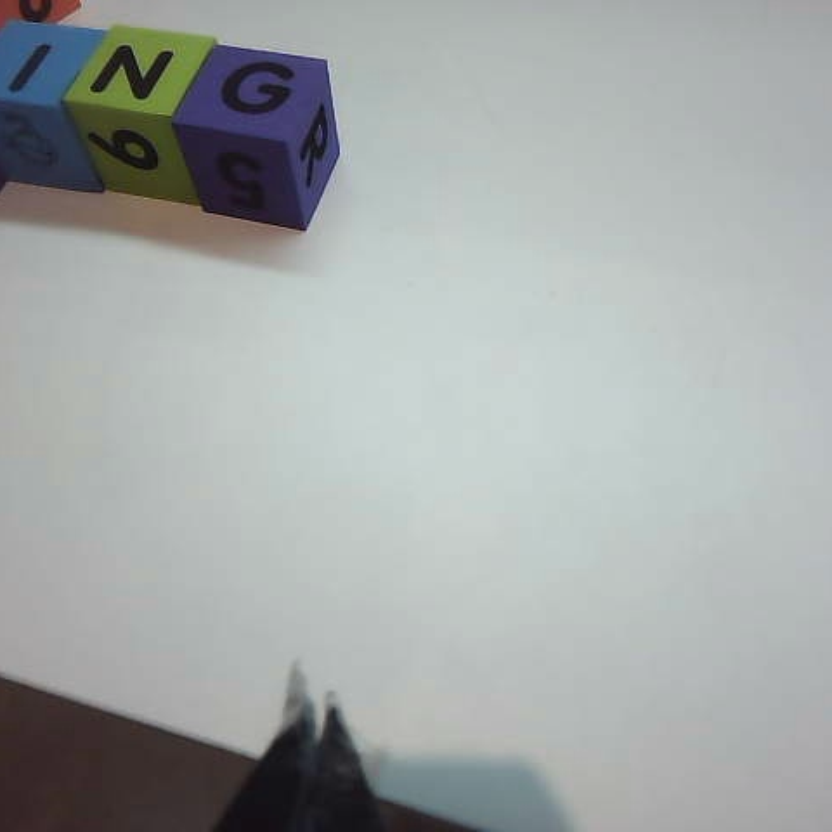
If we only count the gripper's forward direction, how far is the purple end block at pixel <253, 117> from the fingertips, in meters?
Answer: 0.268 meters.
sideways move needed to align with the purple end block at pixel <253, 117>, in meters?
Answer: 0.051 meters to the left.
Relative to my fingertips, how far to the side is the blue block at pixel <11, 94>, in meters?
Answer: 0.154 meters to the left.
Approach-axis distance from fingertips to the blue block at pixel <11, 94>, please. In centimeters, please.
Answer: 28.5 centimeters.
